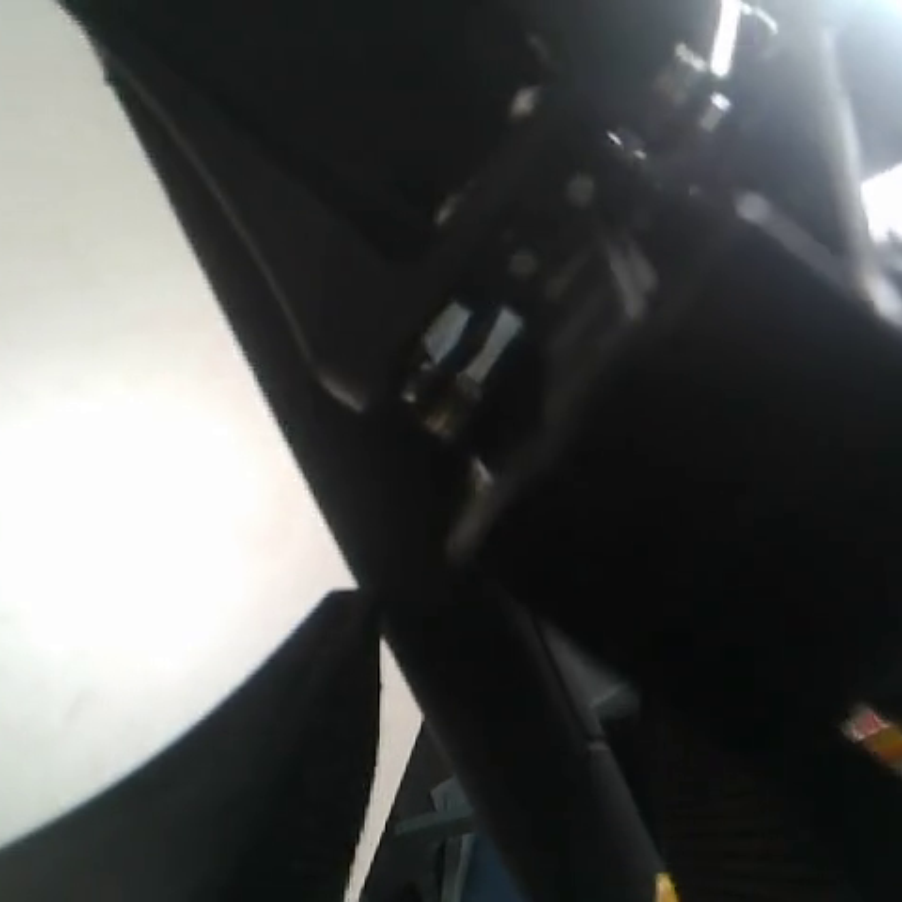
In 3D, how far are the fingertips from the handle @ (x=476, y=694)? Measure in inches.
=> It measures 0.6 inches.
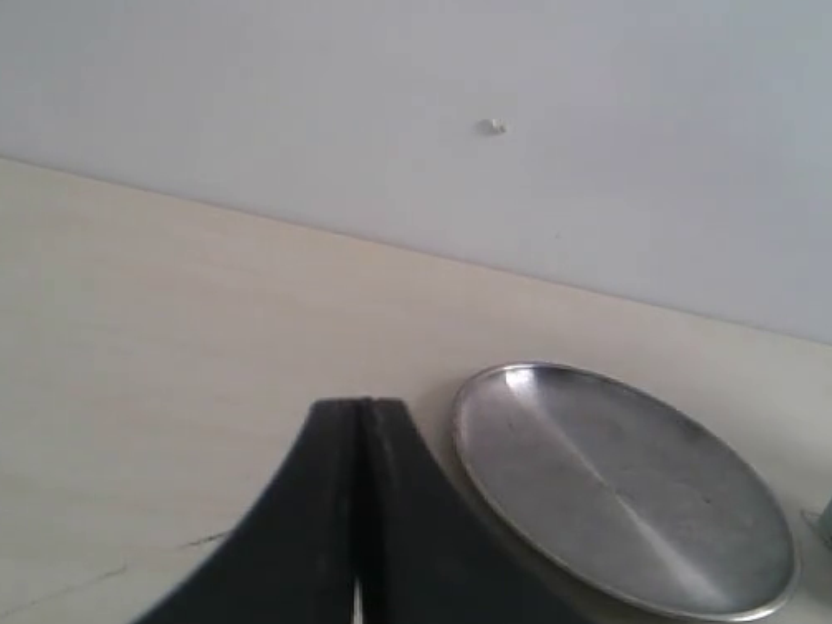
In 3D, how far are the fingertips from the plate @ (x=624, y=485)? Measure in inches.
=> It measures 16.5 inches.
